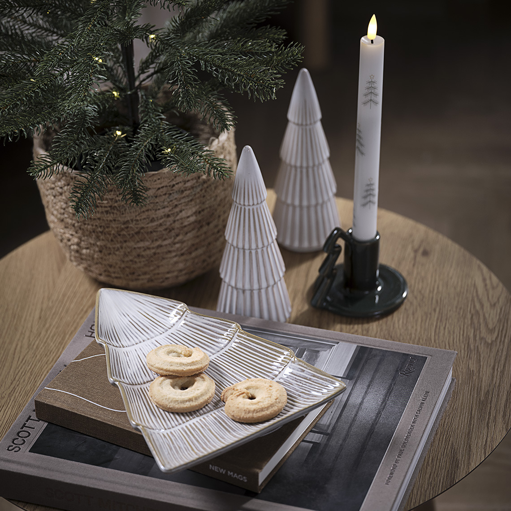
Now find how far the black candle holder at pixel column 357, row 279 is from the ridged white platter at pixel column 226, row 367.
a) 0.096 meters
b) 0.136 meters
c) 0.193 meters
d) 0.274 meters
c
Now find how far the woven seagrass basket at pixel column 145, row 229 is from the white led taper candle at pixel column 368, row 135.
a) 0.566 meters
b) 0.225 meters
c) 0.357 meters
b
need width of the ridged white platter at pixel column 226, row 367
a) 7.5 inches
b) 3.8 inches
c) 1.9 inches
a
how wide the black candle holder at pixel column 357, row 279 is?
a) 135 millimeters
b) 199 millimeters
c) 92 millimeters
c
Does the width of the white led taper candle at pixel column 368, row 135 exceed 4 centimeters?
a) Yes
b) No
b
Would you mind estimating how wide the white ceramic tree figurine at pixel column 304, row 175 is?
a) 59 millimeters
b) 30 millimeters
a
